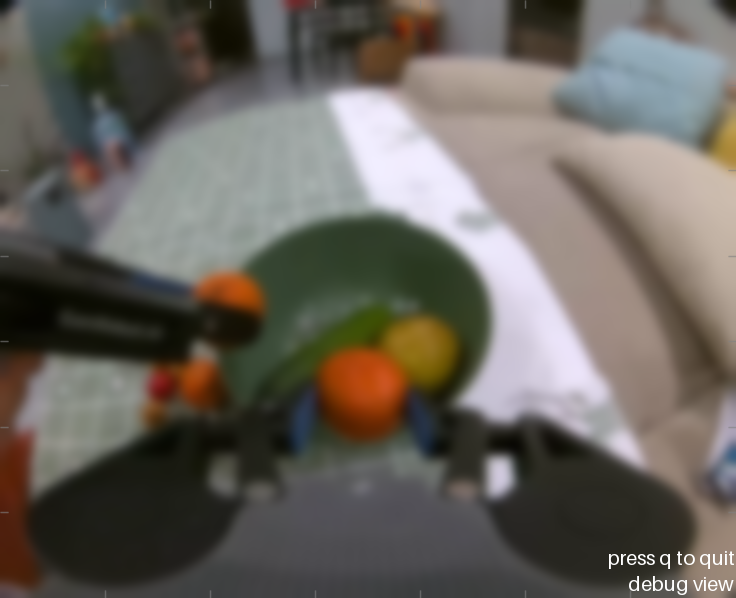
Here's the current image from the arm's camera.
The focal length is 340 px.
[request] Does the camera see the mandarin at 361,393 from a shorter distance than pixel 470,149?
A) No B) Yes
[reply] B)
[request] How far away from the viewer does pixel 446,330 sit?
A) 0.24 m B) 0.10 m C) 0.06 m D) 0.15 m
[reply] A)
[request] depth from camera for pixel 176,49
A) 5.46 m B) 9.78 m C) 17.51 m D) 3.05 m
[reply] D)
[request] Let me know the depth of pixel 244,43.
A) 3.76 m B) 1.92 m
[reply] A)
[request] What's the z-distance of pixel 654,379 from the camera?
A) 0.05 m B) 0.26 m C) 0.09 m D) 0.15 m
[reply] B)
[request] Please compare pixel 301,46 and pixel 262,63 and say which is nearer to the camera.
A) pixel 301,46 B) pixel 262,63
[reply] A)
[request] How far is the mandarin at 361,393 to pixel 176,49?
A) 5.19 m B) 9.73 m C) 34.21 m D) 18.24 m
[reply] A)
